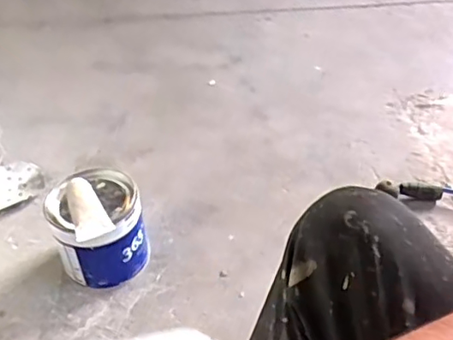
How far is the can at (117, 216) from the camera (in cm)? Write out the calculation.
Opposite edges: (96, 168), (96, 288)
Real span ≈ 20.9 cm
Span in the image = 288 − 168 = 120 px
Focal length ≈ 570 px
Distance from the camera = focal length × real span / span in the image = 570 × 20.9 / 120 = 99.3 cm
